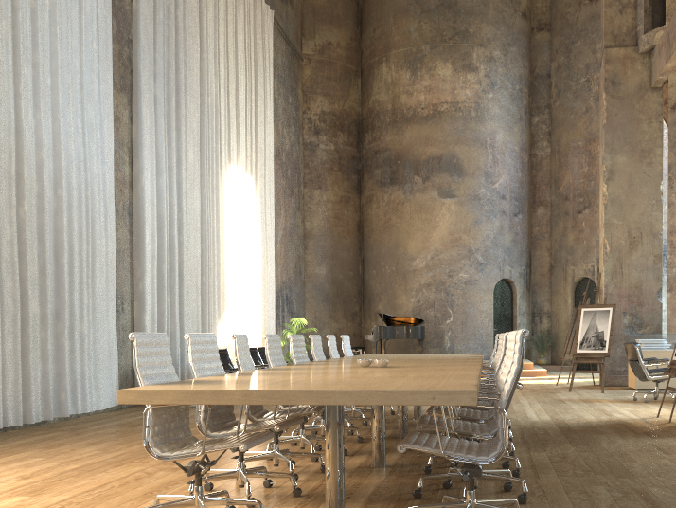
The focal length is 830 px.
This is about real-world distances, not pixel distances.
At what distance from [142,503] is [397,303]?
61.8 feet

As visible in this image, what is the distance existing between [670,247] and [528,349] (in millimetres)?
7738

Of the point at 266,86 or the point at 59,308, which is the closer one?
the point at 59,308

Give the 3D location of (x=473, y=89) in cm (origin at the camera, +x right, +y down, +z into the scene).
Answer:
(374, -446, 2354)

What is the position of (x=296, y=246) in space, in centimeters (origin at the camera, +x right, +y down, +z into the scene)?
(-112, -17, 2308)

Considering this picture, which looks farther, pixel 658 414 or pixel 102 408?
pixel 102 408

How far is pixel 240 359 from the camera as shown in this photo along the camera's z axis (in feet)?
19.0

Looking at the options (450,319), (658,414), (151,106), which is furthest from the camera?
(450,319)

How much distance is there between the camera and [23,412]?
9050mm

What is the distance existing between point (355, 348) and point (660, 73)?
10.2 metres

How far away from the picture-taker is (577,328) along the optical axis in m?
14.7

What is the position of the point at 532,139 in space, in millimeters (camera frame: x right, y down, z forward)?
(5714, -3308, 24921)

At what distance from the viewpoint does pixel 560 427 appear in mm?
8708

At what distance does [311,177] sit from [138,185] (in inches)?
473

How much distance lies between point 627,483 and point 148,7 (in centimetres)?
1047

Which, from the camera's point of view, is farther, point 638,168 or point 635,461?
point 638,168

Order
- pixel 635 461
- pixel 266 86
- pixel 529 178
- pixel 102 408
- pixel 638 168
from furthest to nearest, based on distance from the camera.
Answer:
pixel 529 178 > pixel 266 86 > pixel 638 168 > pixel 102 408 > pixel 635 461

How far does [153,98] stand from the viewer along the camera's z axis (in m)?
13.1

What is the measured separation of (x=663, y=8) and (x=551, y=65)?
737 centimetres

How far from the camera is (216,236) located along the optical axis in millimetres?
15773

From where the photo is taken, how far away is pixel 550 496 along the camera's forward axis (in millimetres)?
4944

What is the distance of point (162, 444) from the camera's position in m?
4.13

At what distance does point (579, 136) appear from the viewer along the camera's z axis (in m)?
23.5
